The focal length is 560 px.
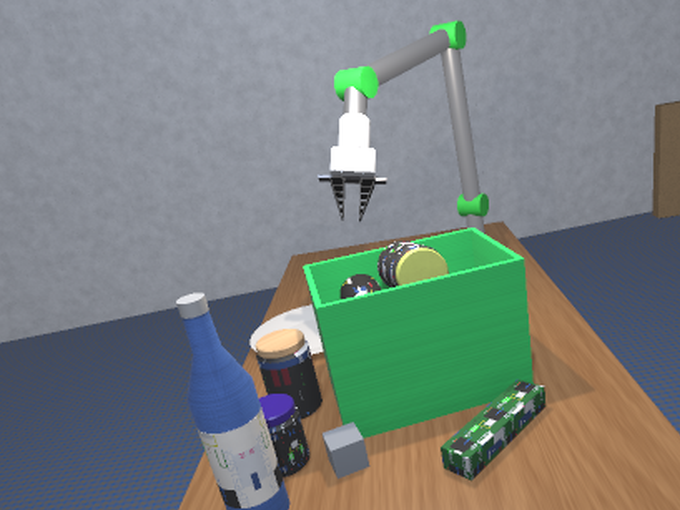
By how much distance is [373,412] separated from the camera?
80.7 cm

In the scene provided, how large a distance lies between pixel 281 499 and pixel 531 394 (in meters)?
0.37

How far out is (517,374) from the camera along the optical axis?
2.714 ft

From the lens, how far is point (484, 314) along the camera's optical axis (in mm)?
791

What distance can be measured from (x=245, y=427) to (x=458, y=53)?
2.904 ft

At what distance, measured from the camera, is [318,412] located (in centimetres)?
91.1

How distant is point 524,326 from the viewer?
0.81 m

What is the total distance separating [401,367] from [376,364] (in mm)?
38

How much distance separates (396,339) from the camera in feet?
2.56

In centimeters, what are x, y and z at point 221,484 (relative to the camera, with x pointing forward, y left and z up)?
(66.8, 14.0, -27.5)

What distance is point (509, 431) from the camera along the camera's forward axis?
2.389 feet

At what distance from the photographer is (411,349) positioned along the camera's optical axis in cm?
78.9

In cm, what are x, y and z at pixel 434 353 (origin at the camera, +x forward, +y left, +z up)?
(79.6, -13.7, -14.3)

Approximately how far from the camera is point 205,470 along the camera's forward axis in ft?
2.71

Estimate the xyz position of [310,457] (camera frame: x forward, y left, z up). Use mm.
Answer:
(801, 43, -295)
